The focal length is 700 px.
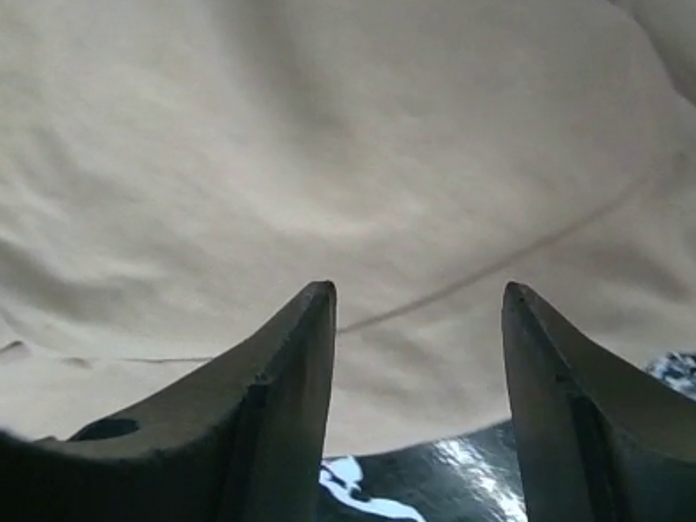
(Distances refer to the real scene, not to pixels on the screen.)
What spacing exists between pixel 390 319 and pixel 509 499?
10.5cm

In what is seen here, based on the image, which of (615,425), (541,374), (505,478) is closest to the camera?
(615,425)

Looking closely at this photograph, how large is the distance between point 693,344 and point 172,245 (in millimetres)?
151

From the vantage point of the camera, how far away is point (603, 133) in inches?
6.60

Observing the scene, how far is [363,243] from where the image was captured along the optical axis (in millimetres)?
205

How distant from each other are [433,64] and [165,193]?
0.087 meters

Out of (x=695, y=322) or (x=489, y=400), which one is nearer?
(x=695, y=322)

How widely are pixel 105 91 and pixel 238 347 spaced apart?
11.2 cm

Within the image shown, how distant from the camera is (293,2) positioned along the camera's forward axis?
167 millimetres

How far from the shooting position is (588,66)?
0.160m

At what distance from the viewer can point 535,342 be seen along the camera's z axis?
11.0cm

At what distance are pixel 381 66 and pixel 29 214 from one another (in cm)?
12.3

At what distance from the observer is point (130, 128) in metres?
0.196

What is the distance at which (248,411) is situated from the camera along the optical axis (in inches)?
3.39

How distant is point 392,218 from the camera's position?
0.648 ft

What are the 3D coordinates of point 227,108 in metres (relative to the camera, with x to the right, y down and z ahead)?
(-0.032, -0.041, 0.186)

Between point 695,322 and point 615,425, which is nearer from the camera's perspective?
point 615,425

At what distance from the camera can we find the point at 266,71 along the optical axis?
0.178 metres

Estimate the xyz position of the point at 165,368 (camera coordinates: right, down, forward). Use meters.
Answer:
(-0.063, 0.037, 0.253)

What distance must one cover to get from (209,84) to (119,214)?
5.5 centimetres

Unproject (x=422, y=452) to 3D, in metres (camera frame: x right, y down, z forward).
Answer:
(0.028, 0.070, 0.260)

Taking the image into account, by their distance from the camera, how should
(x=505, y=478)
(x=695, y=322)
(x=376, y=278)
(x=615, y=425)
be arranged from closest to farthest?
(x=615, y=425) < (x=695, y=322) < (x=376, y=278) < (x=505, y=478)
